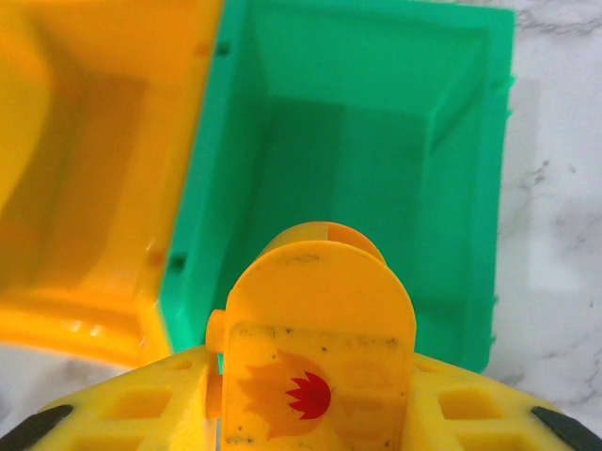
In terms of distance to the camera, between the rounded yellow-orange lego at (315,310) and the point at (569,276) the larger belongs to the point at (569,276).
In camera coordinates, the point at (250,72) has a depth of 7 inches.
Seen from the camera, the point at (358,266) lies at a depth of 3 inches.
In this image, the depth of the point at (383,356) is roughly 3 inches.
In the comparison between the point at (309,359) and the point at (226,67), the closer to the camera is the point at (309,359).
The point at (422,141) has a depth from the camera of 9 inches.
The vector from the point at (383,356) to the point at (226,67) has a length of 5 inches.
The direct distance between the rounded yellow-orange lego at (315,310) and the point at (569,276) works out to 8 inches.
